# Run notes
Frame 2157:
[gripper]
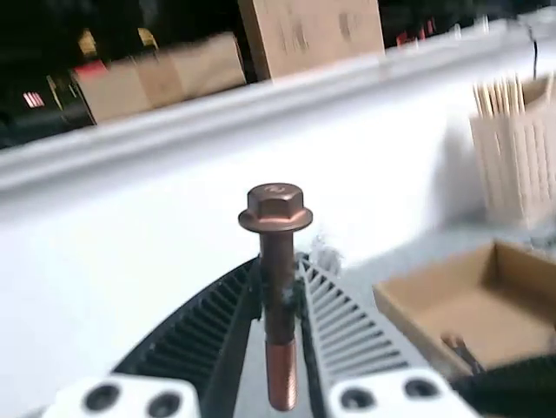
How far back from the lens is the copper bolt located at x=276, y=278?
0.121 m
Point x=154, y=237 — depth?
0.460 m
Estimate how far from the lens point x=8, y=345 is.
0.415 m
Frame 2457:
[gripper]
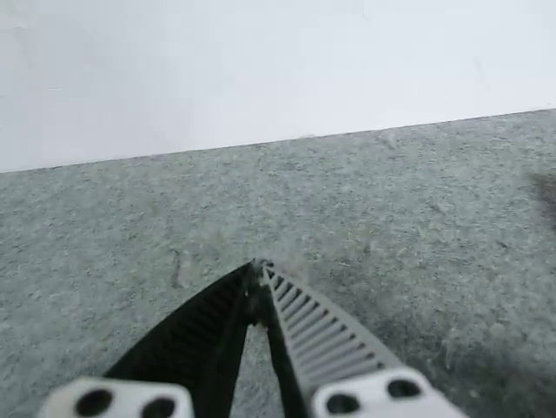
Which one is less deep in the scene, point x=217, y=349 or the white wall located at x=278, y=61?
point x=217, y=349
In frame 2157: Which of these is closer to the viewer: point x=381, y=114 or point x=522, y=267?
point x=522, y=267
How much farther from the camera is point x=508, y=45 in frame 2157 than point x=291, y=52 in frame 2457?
0.220 m
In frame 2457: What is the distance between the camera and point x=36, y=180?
0.445 m
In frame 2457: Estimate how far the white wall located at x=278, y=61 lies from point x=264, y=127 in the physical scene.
0.077 m
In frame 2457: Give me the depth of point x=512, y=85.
0.435 m
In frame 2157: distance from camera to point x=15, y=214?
0.402 m
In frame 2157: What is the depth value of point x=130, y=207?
0.445 m
